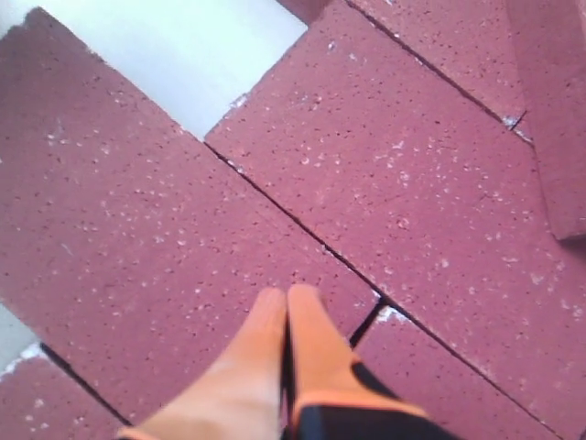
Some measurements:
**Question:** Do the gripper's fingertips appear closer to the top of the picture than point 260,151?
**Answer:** No

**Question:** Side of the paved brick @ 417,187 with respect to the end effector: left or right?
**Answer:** Right

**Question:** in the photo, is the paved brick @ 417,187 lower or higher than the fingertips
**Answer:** Higher

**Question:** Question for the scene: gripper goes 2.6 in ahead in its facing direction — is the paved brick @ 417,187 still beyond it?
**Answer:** Yes

